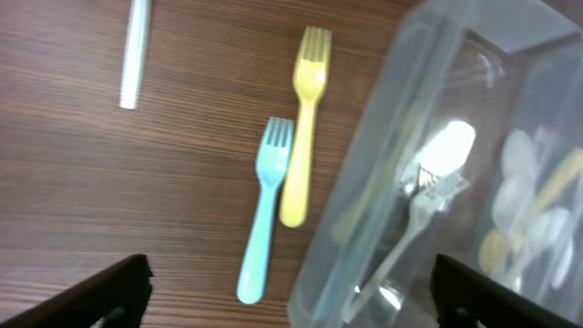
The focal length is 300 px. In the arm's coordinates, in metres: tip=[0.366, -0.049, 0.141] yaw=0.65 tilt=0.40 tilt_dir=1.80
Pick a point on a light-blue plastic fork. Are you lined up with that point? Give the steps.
Light-blue plastic fork: pixel (270, 165)
Going straight down, the gripper lands at: (259, 187)
Gap right in the picture ≈ 0.009 m
Gap up in the picture ≈ 0.018 m
Picture right, in the arm's axes = (cos(yaw), sin(yaw)) = (cos(0.65), sin(0.65)) = (0.796, 0.605)
Picture up, in the arm's axes = (-sin(yaw), cos(yaw)) = (-0.605, 0.796)
Move = gap right × picture right + gap up × picture up = 0.009 × (0.796, 0.605) + 0.018 × (-0.605, 0.796) = (-0.004, 0.020) m
Goal = tip + move = (0.366, -0.049) + (-0.004, 0.020) = (0.362, -0.029) m
Length of the move = √((-0.004)² + 0.020²) = 0.02040 m
Lined up (within 0.02 m)? 0.02040 ≥ 0.02, so no
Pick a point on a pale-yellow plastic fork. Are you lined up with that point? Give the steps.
Pale-yellow plastic fork: pixel (312, 62)
Going straight down, the gripper lands at: (259, 187)
Gap right in the picture ≈ 0.042 m
Gap up in the picture ≈ 0.101 m
Picture right, in the arm's axes = (cos(yaw), sin(yaw)) = (cos(0.65), sin(0.65)) = (0.796, 0.605)
Picture up, in the arm's axes = (-sin(yaw), cos(yaw)) = (-0.605, 0.796)
Move = gap right × picture right + gap up × picture up = 0.042 × (0.796, 0.605) + 0.101 × (-0.605, 0.796) = (-0.028, 0.106) m
Goal = tip + move = (0.366, -0.049) + (-0.028, 0.106) = (0.338, 0.057) m
Length of the move = √((-0.028)² + 0.106²) = 0.110 m
Lined up (within 0.02 m)? 0.110 ≥ 0.02, so no
